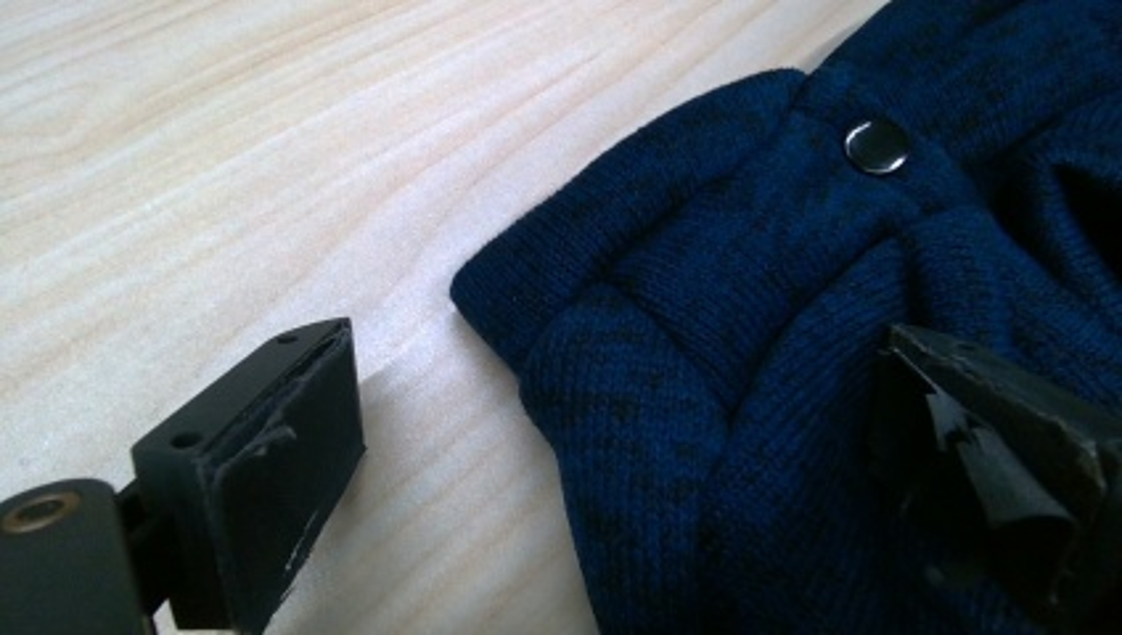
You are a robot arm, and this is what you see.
Query: Does the small metal snap measure wider than 1 inch across?
1: Yes 2: No
Result: 2
Query: What's the depth of the small metal snap in this frame?
1: 7.4 inches 2: 1.2 inches 3: 4.0 inches 4: 2.2 inches
Result: 3
